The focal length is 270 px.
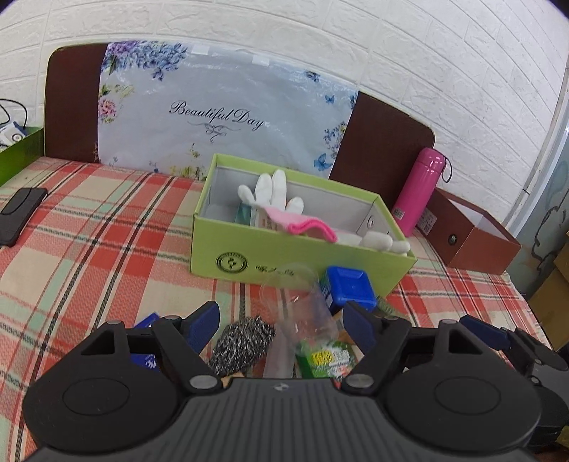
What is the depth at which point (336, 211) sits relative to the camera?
44.3cm

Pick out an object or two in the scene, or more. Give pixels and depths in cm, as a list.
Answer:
- light-green cardboard box (285, 249): 28.2 cm

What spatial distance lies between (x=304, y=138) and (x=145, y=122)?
0.303 m

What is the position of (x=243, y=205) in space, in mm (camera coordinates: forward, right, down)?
(377, -53, -51)

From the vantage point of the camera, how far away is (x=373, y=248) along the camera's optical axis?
0.996 feet

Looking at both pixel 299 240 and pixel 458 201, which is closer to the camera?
pixel 299 240

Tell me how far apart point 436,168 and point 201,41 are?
20.33 inches

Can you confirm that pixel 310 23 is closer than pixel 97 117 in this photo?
Yes

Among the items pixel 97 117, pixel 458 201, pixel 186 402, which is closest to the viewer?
pixel 186 402

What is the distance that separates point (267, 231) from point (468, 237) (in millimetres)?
432

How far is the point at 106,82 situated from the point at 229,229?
1.317ft

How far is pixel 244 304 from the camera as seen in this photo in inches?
11.50

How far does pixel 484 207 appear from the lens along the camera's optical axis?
636mm

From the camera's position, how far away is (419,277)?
43.4 centimetres

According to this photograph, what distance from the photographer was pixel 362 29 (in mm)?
359

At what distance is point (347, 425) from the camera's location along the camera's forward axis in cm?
4.4

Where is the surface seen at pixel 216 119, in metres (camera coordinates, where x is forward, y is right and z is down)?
(0.431, -0.115, -0.218)

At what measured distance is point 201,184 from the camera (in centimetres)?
47.3
